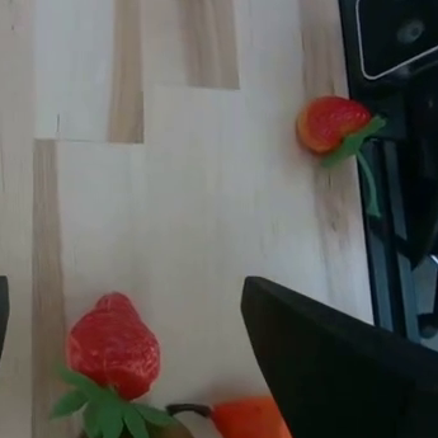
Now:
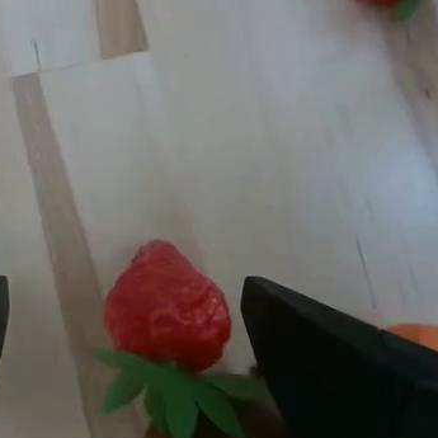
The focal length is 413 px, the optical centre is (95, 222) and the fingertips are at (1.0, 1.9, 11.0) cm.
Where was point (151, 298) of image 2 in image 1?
[106, 338]
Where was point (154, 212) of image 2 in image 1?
[120, 268]
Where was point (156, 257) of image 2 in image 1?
[115, 306]
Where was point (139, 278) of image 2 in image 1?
[99, 320]
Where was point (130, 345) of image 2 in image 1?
[83, 369]
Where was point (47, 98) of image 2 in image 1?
[59, 162]
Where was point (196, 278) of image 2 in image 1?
[142, 329]
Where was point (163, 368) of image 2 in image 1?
[104, 391]
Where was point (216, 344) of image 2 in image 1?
[146, 381]
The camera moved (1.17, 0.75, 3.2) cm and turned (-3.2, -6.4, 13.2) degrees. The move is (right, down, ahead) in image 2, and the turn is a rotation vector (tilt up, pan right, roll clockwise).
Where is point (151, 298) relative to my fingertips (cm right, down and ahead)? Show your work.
In image 1: (106, 338)
Lens distortion: small
Corrected for the turn = (106, 338) rotated by (3.2, 6.4, -13.2) degrees = (175, 304)
Parallax in x = 175 - 151 = 24 px
Pixels from centre = 175 - 95 = 80 px
Depth = (focal length × move right - pixels from centre × move ahead) / parallax = (413 × 1.17 - 80 × 3.2) / 24 = (483.21 - 256) / 24 = 227.21 / 24 = 9.5 cm
Right of the camera = (x - centre x) × depth / focal length = (151 - 95) × 9.5 / 413 = 1.3 cm
Down from the camera = (y - centre y) × depth / focal length = (298 - 222) × 9.5 / 413 = 1.7 cm
From the fingertips = (right, down, depth) - fingertips = (1.3, 1.7, 9.5) - (1.0, 1.9, 11.0) = (0.3, -0.2, -1.5) cm
Between the fingers? yes
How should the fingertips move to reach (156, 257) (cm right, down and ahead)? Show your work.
In image 1: (115, 306)
Lens distortion: small
Corrected for the turn = (115, 306) rotated by (3.2, 6.4, -13.2) degrees = (177, 271)
Parallax in x = 177 - 156 = 21 px
Pixels from centre = 177 - 95 = 82 px
Depth = (focal length × move right - pixels from centre × move ahead) / parallax = (413 × 1.17 - 82 × 3.2) / 21 = (483.21 - 262.4) / 21 = 220.81 / 21 = 10.5 cm
Right of the camera = (x - centre x) × depth / focal length = (156 - 95) × 10.5 / 413 = 1.6 cm
Down from the camera = (y - centre y) × depth / focal length = (257 - 222) × 10.5 / 413 = 0.9 cm
From the fingertips = (right, down, depth) - fingertips = (1.6, 0.9, 10.5) - (1.0, 1.9, 11.0) = (0.6, -1.0, -0.5) cm
Between the fingers? maybe
